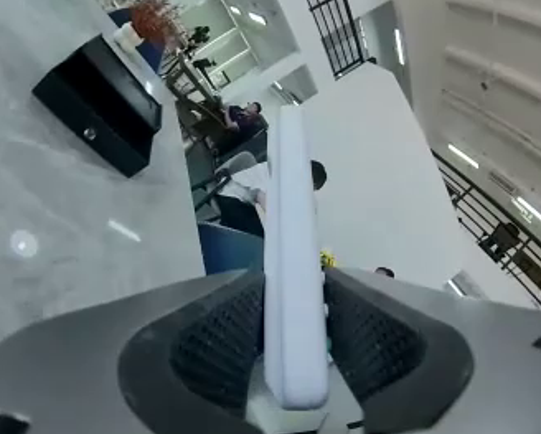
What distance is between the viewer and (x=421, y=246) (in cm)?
248.1

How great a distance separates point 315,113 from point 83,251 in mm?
4087

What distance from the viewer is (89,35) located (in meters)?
0.500

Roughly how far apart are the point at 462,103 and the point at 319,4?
14.360ft

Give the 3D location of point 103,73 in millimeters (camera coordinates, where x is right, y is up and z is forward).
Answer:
(-344, 262, 393)

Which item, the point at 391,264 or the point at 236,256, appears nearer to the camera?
the point at 236,256

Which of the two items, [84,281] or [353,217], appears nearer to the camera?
[84,281]

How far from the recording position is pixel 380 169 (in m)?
2.935

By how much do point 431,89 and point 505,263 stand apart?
14.578ft

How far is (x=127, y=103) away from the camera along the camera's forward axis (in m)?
0.453

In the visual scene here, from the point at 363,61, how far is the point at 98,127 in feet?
16.982

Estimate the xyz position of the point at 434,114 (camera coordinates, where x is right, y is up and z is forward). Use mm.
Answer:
(4611, 2636, 5678)

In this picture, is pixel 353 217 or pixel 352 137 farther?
pixel 352 137

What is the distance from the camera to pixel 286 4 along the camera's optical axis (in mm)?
2978

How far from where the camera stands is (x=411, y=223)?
2581 mm

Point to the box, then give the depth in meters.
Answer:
(99,103), 0.432 meters

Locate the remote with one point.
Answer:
(291, 215)

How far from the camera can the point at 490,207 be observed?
143.73 inches

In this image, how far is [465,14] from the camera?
2.956 meters
